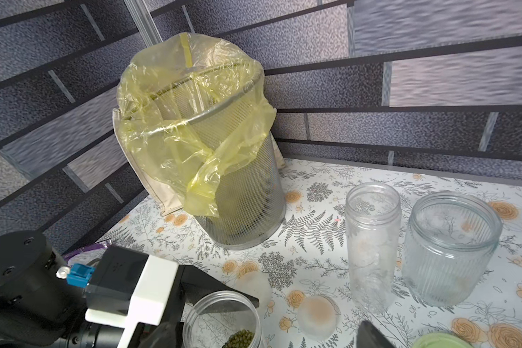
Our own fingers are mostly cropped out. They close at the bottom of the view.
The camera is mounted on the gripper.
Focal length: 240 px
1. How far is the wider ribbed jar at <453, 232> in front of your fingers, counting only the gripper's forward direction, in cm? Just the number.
14.8
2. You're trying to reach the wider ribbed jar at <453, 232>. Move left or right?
right
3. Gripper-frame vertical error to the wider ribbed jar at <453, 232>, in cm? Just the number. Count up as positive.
-5.0
